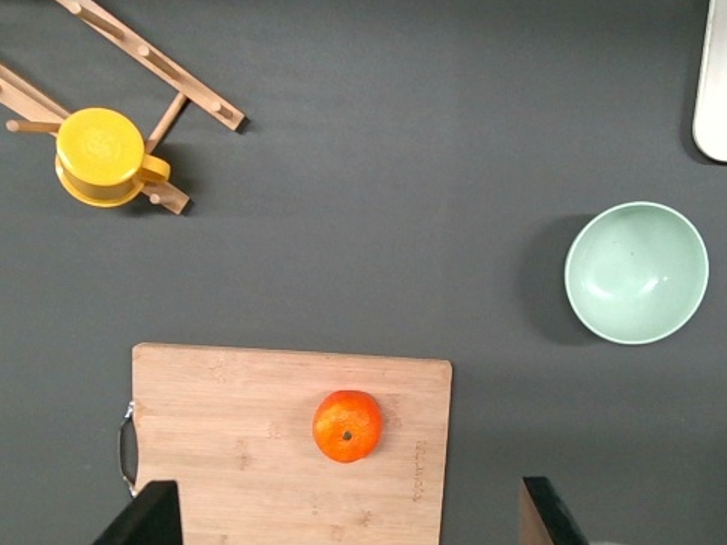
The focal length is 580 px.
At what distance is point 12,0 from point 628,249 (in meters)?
0.66

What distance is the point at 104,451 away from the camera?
63.2 centimetres

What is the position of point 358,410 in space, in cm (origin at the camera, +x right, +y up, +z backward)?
(-0.5, -13.3, -55.7)

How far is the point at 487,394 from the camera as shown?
0.61 m

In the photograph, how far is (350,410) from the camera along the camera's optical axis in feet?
1.82

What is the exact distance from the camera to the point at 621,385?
0.60 meters

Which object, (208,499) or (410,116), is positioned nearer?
(410,116)

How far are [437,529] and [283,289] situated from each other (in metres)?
0.31

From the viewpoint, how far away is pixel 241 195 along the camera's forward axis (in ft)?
1.97

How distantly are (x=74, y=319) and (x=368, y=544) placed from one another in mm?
394

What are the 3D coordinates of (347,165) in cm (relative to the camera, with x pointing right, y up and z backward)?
(-1.5, 10.7, -59.1)

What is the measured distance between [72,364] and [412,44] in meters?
0.48

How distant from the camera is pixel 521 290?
1.948 feet

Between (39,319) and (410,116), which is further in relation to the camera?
(39,319)

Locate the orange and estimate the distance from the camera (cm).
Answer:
[347,427], 54.9 cm

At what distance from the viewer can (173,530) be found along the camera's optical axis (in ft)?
0.48

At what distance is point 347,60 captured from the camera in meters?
0.58
